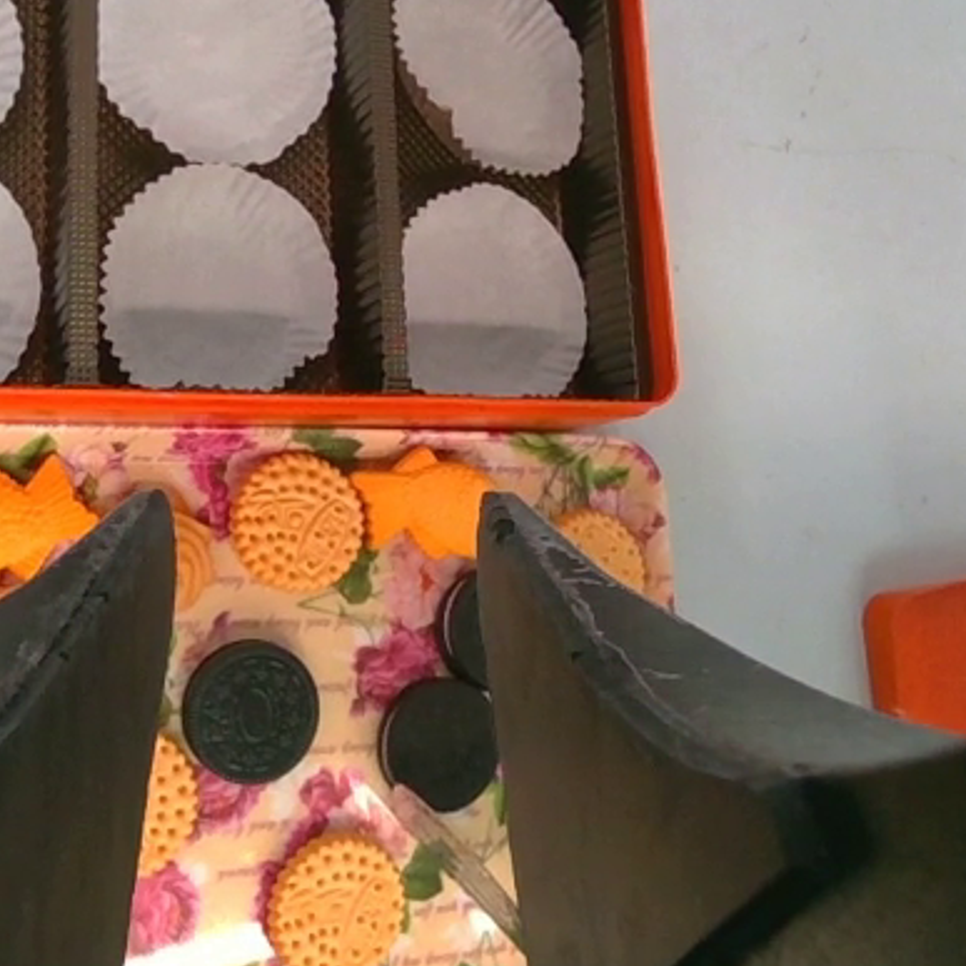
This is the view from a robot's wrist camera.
> Scanning this photo from bottom to top, which of the orange cookie at pixel (295,507) or the black cookie at pixel (253,707) do you reach last? Answer in JSON.
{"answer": "the orange cookie"}
> If a crop mistakenly cut the orange cookie at pixel (295,507) out of the photo, which half was kept, right or left? Answer in JSON.
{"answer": "right"}
